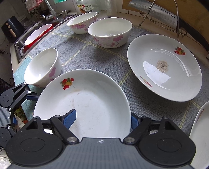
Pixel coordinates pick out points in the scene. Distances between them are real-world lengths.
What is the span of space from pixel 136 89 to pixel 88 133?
0.377 ft

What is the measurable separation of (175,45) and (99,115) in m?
0.248

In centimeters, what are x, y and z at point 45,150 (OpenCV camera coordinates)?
(-3.2, 3.5, 4.1)

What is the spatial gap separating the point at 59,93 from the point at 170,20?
0.342 m

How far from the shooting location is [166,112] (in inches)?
5.51

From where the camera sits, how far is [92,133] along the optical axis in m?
0.148

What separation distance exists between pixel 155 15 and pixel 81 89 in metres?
0.301

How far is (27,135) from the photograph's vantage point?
0.159 feet

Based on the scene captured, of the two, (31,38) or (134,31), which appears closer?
(134,31)

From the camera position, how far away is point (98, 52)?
23.2 cm

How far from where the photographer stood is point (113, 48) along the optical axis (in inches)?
8.65

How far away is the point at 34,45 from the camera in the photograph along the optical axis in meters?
0.362

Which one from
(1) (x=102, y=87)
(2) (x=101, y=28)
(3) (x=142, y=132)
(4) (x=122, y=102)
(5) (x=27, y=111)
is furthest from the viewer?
(2) (x=101, y=28)

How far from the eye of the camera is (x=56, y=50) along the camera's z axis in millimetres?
196

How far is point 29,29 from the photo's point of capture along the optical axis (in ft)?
2.092

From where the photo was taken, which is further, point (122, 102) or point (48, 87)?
point (48, 87)

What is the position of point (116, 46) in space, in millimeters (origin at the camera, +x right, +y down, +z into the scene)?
(36, -101, 211)

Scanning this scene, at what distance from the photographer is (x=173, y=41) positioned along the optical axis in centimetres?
17.3

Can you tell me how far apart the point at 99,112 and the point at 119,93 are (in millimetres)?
53

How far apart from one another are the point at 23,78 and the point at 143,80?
36.1 cm

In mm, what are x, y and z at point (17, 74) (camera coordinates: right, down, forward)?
(-340, -60, 285)

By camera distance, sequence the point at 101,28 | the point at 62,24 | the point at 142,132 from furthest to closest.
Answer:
the point at 62,24 > the point at 101,28 > the point at 142,132

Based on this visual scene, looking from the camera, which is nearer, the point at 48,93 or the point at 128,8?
the point at 48,93
